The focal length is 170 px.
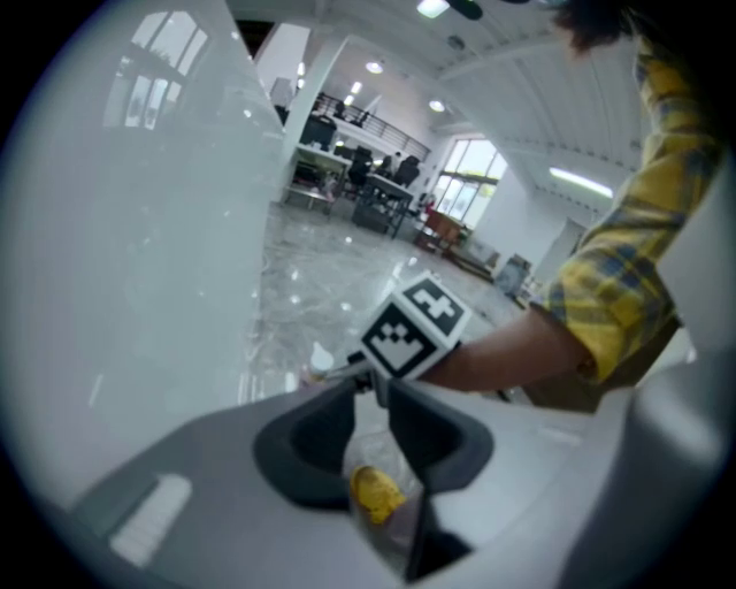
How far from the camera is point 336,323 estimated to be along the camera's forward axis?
2.250ft

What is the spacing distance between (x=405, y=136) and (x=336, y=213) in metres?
7.124

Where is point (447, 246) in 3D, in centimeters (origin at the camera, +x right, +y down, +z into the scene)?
(166.5, -101.4, 339.2)

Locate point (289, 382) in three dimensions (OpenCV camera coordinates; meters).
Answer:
(-0.219, 0.242, 0.424)

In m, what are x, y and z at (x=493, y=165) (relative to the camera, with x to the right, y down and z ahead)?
(4.524, -4.701, 4.570)

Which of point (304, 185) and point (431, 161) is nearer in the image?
point (304, 185)

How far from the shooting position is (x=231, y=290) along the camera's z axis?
23.2 cm

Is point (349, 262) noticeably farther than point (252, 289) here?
Yes

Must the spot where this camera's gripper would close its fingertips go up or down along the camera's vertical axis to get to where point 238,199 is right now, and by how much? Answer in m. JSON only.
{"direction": "up", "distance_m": 0.175}

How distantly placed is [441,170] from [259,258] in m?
8.952

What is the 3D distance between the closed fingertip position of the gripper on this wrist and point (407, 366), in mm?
29

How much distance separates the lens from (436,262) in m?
2.618

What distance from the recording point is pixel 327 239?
1.472 meters

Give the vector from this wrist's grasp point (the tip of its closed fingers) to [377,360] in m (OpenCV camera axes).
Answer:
(0.000, 0.004, 0.034)

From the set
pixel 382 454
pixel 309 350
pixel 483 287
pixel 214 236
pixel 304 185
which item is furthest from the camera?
pixel 483 287

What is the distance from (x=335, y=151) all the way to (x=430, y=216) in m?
1.984

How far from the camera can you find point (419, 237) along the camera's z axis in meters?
3.189

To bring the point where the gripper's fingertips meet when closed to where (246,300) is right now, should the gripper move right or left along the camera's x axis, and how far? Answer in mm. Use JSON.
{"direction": "left", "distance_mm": 296}

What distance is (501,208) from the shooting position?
13.517ft

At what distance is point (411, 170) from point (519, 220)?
3604 mm

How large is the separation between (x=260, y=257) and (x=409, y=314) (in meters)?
0.508

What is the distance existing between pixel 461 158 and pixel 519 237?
15.300 ft

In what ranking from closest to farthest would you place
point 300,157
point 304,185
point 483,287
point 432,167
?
1. point 300,157
2. point 304,185
3. point 483,287
4. point 432,167

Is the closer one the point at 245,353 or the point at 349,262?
the point at 245,353

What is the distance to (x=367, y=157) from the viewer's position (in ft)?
9.554

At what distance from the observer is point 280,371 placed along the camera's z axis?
438mm

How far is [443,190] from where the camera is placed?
21.291 feet
